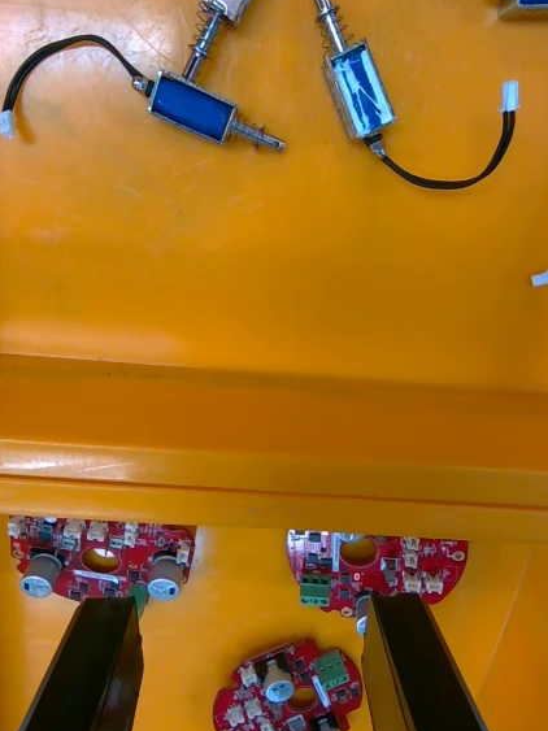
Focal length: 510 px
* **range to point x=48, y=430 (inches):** 6.9
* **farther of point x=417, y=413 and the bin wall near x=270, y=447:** point x=417, y=413
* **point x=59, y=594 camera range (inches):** 10.5
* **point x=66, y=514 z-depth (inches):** 7.1
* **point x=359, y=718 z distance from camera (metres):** 0.321
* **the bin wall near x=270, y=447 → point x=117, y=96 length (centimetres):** 14.4
